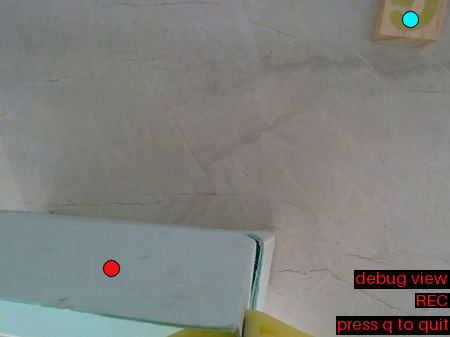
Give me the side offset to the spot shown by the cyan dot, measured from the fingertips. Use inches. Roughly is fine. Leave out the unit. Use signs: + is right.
3
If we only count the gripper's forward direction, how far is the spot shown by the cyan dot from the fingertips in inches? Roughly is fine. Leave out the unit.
5
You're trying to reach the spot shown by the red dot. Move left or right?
left
